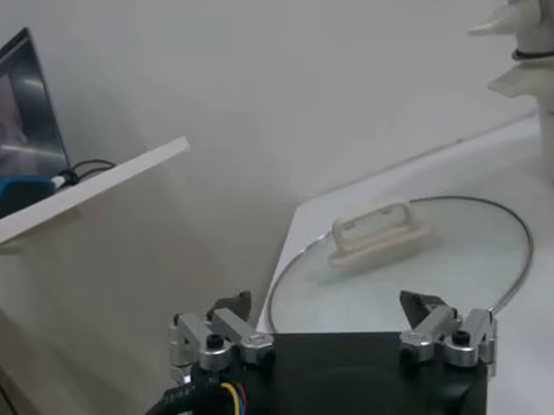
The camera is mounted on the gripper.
the laptop @ (3, 118) camera range: 695 mm
point (427, 38) camera range: 613 mm
point (325, 53) camera range: 651 mm
point (459, 161) camera range: 577 mm
